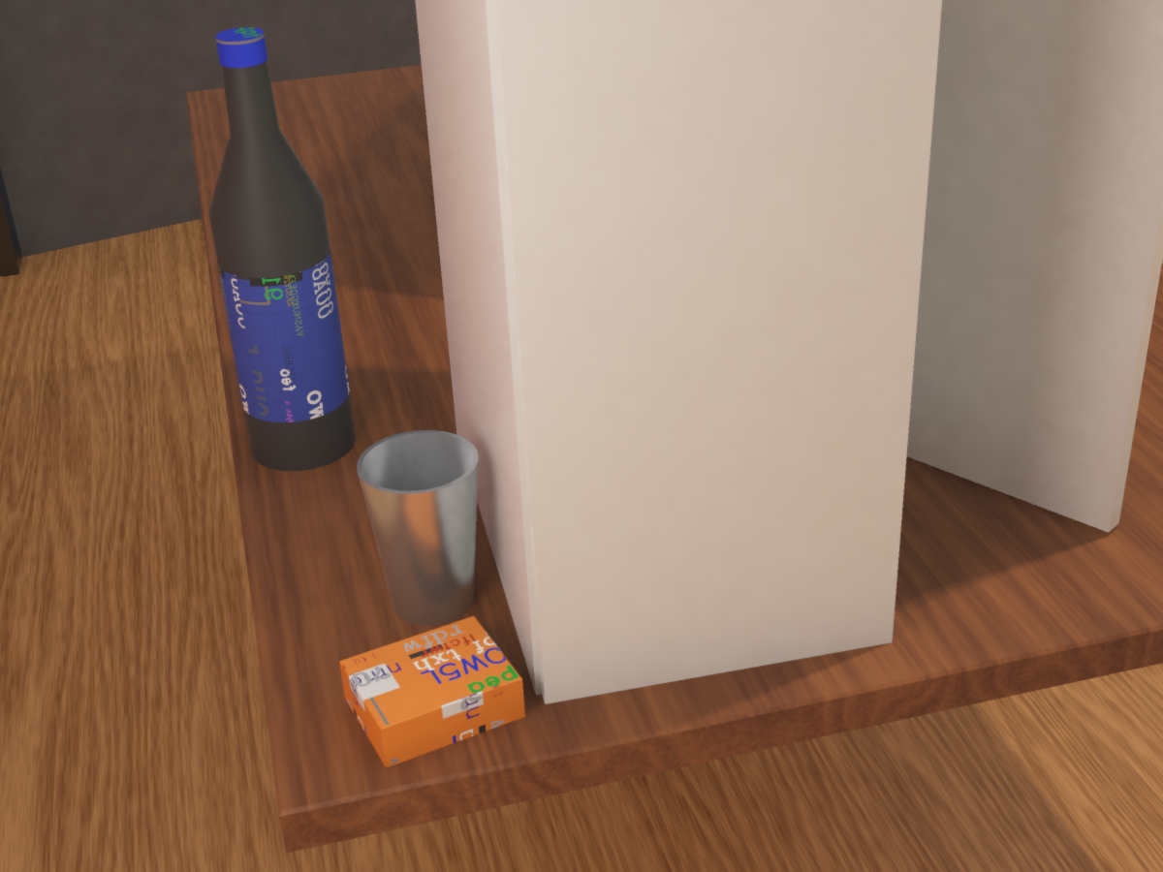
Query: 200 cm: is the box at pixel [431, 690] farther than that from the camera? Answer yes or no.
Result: No.
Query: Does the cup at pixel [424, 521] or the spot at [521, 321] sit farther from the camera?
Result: My answer is the cup at pixel [424, 521].
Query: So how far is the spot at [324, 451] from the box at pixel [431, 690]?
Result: 30.3 cm
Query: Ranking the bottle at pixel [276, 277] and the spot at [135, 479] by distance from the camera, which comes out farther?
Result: Farther: the spot at [135, 479]
